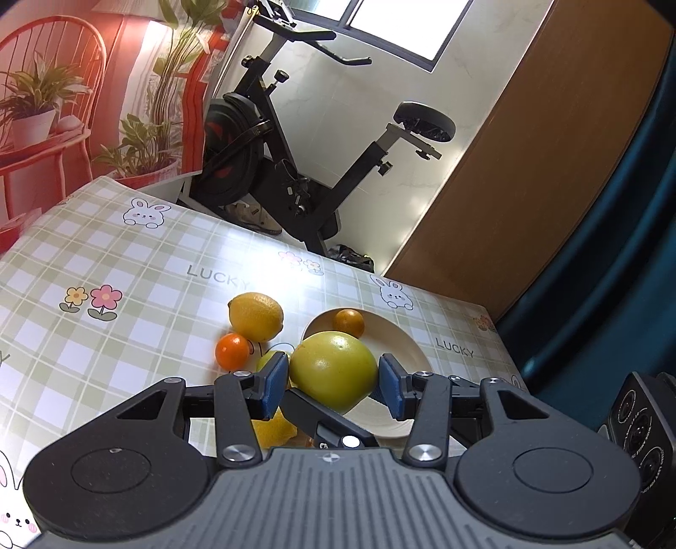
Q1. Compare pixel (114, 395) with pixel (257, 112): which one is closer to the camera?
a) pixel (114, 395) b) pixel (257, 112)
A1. a

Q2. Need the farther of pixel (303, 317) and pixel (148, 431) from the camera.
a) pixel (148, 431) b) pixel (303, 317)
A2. b

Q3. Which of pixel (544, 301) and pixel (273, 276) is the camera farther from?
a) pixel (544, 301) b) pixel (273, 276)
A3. a

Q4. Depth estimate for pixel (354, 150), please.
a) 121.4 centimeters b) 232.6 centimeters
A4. a

